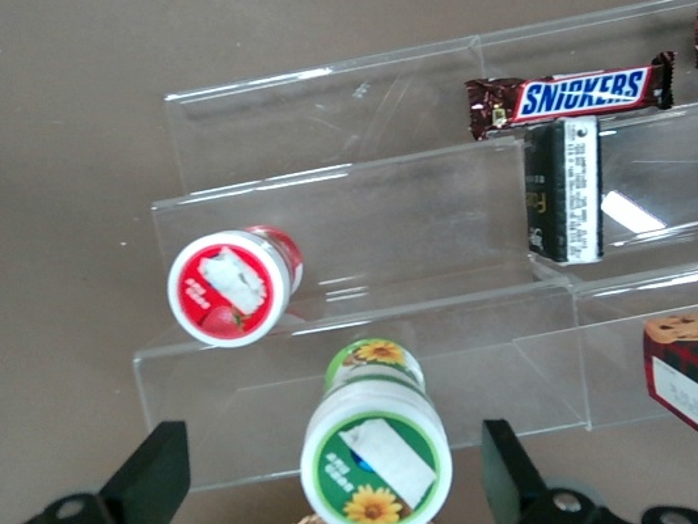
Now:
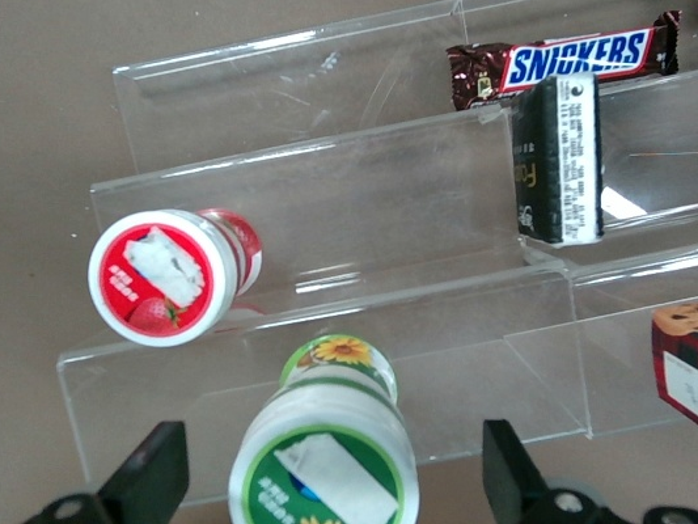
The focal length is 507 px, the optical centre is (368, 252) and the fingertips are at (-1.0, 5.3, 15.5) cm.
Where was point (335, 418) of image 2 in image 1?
[387, 406]
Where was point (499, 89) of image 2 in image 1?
[512, 119]
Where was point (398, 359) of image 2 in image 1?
[424, 359]
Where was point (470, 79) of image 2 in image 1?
[486, 109]
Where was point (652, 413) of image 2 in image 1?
[643, 409]
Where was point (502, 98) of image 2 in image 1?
[515, 128]
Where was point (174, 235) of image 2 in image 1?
[242, 253]
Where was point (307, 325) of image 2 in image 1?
[346, 330]
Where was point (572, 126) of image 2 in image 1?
[578, 162]
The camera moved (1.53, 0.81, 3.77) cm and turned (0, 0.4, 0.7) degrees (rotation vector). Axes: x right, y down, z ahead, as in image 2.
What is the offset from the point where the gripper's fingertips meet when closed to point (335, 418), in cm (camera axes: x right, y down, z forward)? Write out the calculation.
Same point in image 1: (387, 406)
Lens distortion: small
Without the rotation = (387, 406) rotated by (0, -0.4, -0.7) degrees = (385, 406)
Shift in x = 385 - 335 = 50 px
Pixels from centre = 385 - 368 = 17 px
Depth = (focal length · move right - pixels from centre · move ahead) / shift = (507 · 1.53 - 17 · 3.77) / 50 = (775.71 - 64.09) / 50 = 711.62 / 50 = 14.2 cm
Right of the camera = (x - centre x) · depth / focal length = (335 - 368) · 14.2 / 507 = -0.9 cm
Down from the camera = (y - centre y) · depth / focal length = (418 - 252) · 14.2 / 507 = 4.6 cm
From the fingertips = (right, down, depth) - fingertips = (-0.9, 4.6, 14.2) - (-1.0, 5.3, 15.5) = (0.1, -0.7, -1.3) cm
Between the fingers? yes
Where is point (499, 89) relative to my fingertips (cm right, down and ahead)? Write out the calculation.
Same point in image 1: (512, 119)
Lens distortion: small
Without the rotation = (512, 119) rotated by (0, -0.4, -0.7) degrees = (507, 118)
Shift in y = 118 - 89 = 29 px
Pixels from centre = 118 - 252 = -134 px
Depth = (focal length · move down - pixels from centre · move ahead) / shift = (507 · 0.81 - (-134) · 3.77) / 29 = (410.67 - (-505.18)) / 29 = 915.85 / 29 = 31.6 cm
Right of the camera = (x - centre x) · depth / focal length = (499 - 368) · 31.6 / 507 = 8.2 cm
Down from the camera = (y - centre y) · depth / focal length = (89 - 252) · 31.6 / 507 = -10.2 cm
From the fingertips = (right, down, depth) - fingertips = (8.2, -10.2, 31.6) - (-1.0, 5.3, 15.5) = (9.2, -15.5, 16.1) cm
Between the fingers? no
